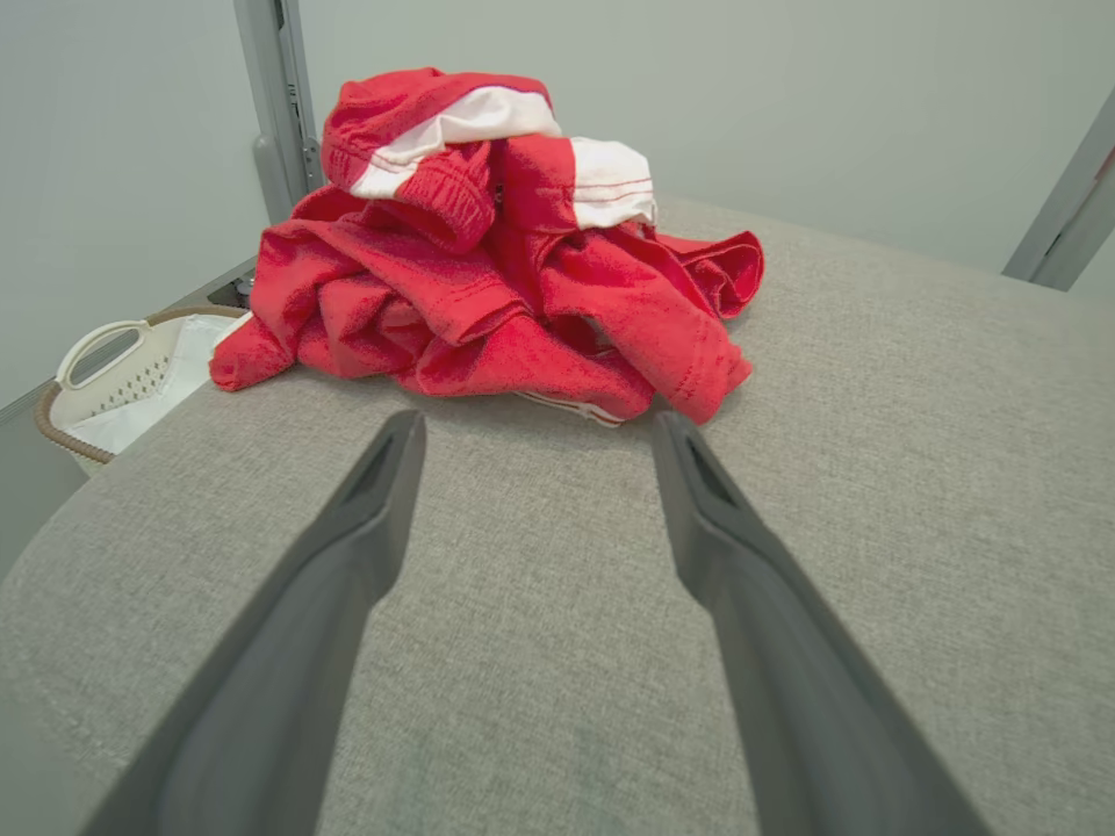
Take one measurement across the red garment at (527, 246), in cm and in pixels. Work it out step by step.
Actual size ≈ 24.3 cm
Edges: (278, 225), (762, 267)
Size in pixels = √((762 − 278)² + (267 − 225)²) = 486 px
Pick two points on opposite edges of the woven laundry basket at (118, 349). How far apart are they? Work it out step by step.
Actual size ≈ 9.2 cm
Edges: (97, 329), (158, 386)
Size in pixels = √((158 − 97)² + (386 − 329)²) = 83 px
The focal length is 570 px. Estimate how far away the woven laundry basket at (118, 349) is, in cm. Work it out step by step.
Depth = focal length × actual size / size in pixels = 570 × 9.2 / 83 = 63.2 cm
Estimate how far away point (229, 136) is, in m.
0.766
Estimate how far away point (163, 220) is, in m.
0.716
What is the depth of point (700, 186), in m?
0.706
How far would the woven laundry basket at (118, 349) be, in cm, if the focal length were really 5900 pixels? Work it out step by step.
Depth = focal length × actual size / size in pixels = 5900 × 9.2 / 83 = 654.0 cm
